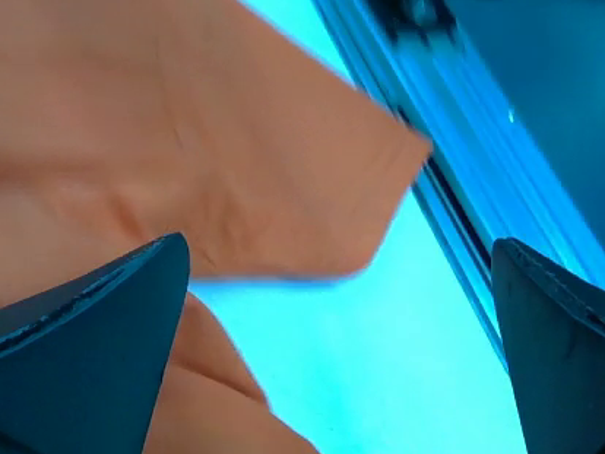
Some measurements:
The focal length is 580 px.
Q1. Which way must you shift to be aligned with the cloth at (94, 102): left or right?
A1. left

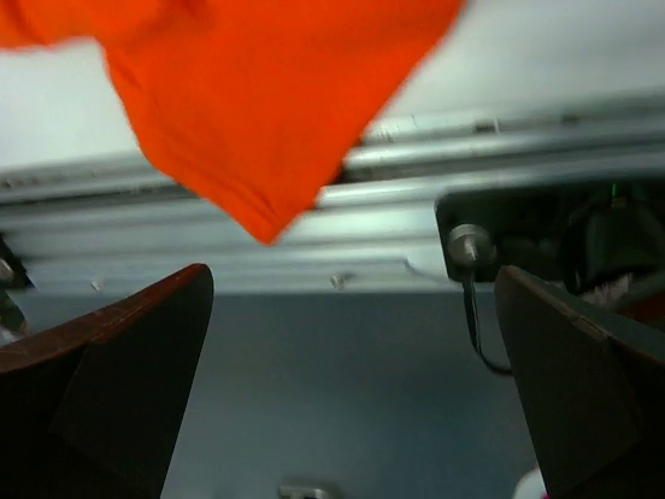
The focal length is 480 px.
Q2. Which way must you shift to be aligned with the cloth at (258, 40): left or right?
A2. left

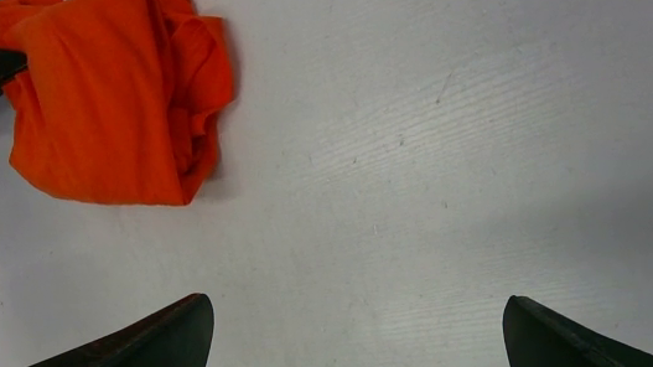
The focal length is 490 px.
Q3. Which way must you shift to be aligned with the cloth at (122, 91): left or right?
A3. left

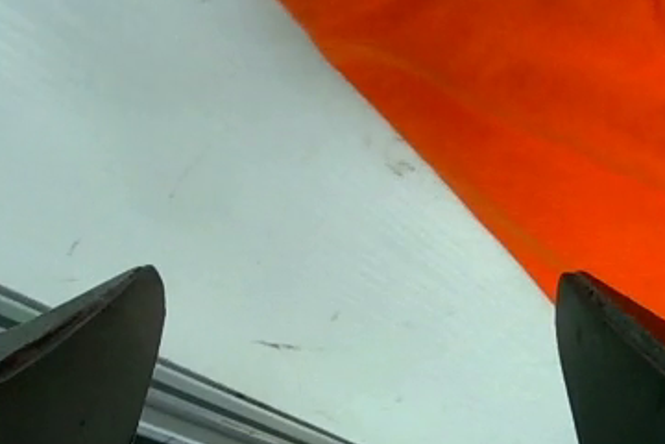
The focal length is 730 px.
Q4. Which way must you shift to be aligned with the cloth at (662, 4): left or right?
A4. right

